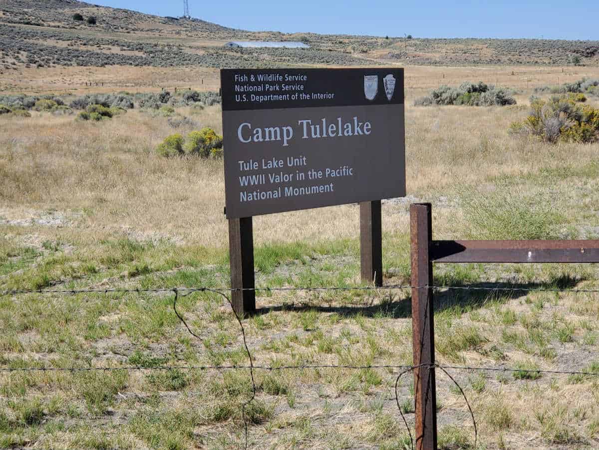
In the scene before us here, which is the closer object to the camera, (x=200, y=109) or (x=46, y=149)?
(x=46, y=149)

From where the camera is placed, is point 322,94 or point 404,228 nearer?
point 322,94

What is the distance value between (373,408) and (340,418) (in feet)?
0.78

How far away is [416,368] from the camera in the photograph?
3.30 meters

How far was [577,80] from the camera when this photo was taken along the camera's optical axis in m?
44.6

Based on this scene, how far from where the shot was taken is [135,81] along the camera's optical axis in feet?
213

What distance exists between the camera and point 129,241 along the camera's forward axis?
9.35m

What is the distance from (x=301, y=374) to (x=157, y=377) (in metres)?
1.05

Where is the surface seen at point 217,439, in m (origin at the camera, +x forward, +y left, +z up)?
(3.93, 0.49, -1.28)

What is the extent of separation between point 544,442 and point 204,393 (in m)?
2.18

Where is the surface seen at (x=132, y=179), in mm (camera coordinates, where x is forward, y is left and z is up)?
(14539, 3706, 1011)

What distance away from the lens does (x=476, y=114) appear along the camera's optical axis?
25516mm

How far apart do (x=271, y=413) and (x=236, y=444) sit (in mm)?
407

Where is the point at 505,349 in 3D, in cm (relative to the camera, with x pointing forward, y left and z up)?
(521, -164, -98)

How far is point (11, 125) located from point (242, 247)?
758 inches

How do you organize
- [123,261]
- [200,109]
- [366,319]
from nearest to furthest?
1. [366,319]
2. [123,261]
3. [200,109]

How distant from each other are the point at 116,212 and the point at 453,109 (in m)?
20.2

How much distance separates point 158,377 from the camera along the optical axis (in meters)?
4.78

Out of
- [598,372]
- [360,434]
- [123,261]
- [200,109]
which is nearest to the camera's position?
[360,434]

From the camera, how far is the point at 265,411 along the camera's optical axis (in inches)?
167

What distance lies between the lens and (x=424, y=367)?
3.30 meters

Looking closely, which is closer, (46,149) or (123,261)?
(123,261)

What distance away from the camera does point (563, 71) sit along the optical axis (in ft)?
207
